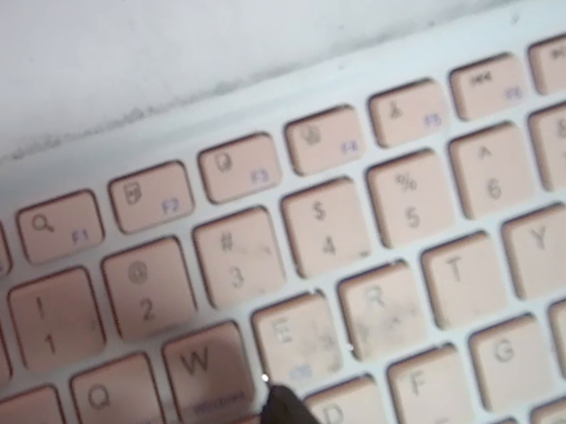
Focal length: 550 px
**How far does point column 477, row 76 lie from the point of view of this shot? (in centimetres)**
around 11.5 cm

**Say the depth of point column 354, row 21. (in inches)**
around 4.1 in

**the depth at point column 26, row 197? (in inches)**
around 3.3 in

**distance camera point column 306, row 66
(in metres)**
around 0.101 m

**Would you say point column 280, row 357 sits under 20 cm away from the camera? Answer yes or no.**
yes

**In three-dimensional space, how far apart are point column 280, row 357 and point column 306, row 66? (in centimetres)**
around 4.7 cm

